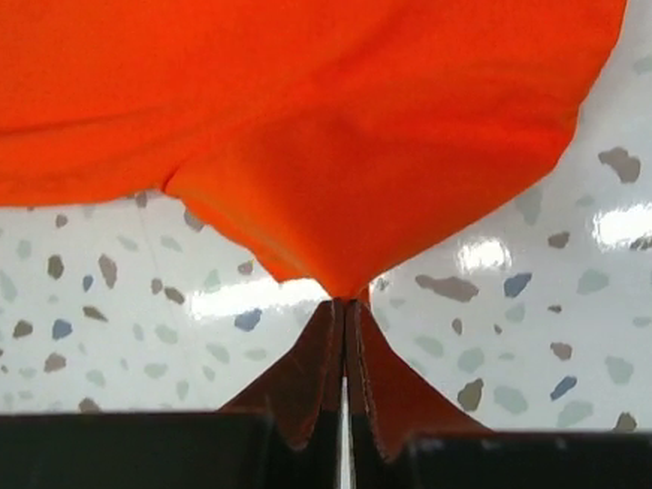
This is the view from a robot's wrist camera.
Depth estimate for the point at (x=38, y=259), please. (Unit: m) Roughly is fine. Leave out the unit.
0.37
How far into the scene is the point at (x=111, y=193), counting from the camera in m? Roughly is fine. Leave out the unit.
0.34
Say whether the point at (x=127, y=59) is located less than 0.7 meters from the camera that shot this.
yes
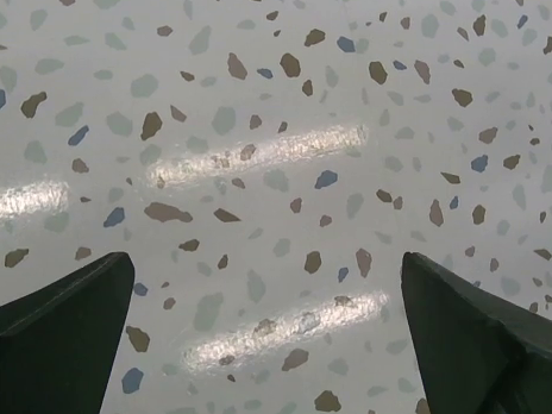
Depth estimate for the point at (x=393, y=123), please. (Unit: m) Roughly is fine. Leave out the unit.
0.36
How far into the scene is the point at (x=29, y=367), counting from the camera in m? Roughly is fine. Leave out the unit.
0.09
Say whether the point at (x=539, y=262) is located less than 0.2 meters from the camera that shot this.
no
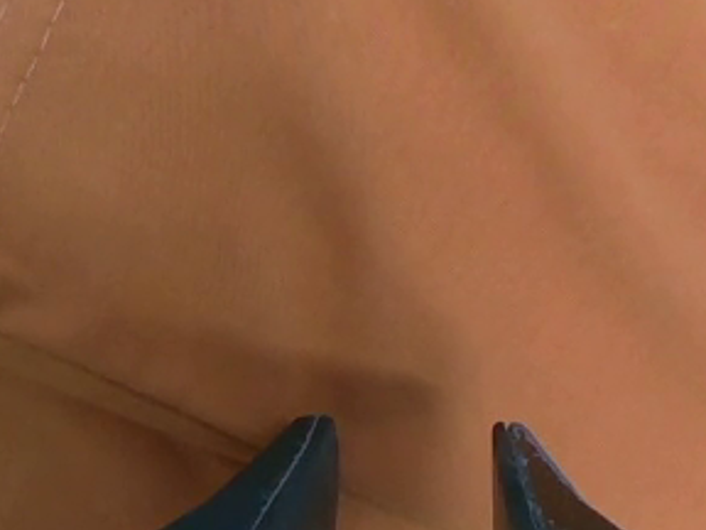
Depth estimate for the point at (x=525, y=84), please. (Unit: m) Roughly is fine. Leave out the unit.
0.16
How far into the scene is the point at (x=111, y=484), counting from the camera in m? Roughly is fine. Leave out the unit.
0.15
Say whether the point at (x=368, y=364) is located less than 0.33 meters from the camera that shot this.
yes
